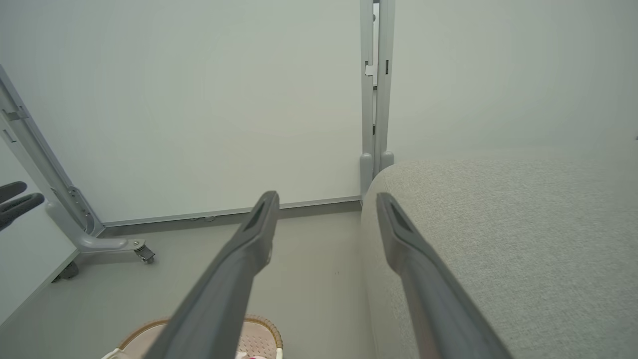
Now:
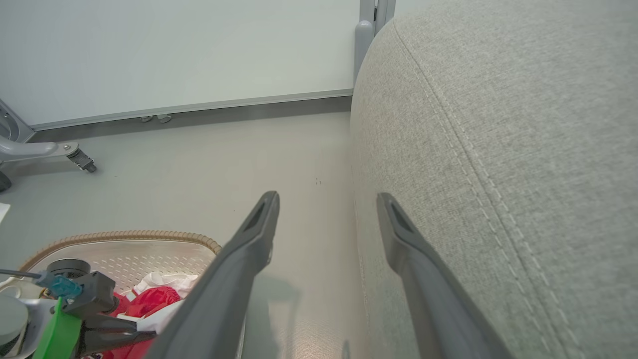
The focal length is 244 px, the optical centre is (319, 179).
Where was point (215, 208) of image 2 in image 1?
[254, 296]
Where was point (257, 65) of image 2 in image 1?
[289, 181]
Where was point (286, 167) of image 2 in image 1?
[310, 260]
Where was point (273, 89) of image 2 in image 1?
[299, 197]
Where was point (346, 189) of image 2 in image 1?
[360, 278]
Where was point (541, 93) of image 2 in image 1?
[448, 235]
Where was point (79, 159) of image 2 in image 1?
[143, 253]
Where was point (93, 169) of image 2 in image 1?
[152, 261]
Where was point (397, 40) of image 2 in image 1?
[385, 190]
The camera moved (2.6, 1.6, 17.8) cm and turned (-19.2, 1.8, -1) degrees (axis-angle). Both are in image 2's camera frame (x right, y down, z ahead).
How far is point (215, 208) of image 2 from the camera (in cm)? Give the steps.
Same point in image 1: (254, 296)
Lens distortion: small
Corrected for the turn = (254, 296) rotated by (19.2, -1.8, 1) degrees = (251, 206)
Parallax in x = 251 - 215 = 36 px
Pixels from centre = 251 - 319 = -68 px
Depth = (focal length * move right - pixels from centre * move ahead) / parallax = (244 * 2.6 - (-68) * 17.8) / 36 = (634.4 - (-1210.4)) / 36 = 1844.8 / 36 = 51.2 cm
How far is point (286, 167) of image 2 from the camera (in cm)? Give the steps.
Same point in image 1: (310, 260)
Lens distortion: small
Corrected for the turn = (310, 260) rotated by (19.2, -1.8, 1) degrees = (302, 175)
Parallax in x = 302 - 286 = 16 px
Pixels from centre = 302 - 319 = -17 px
Depth = (focal length * move right - pixels from centre * move ahead) / parallax = (244 * 2.6 - (-17) * 17.8) / 16 = (634.4 - (-302.6)) / 16 = 937 / 16 = 58.6 cm
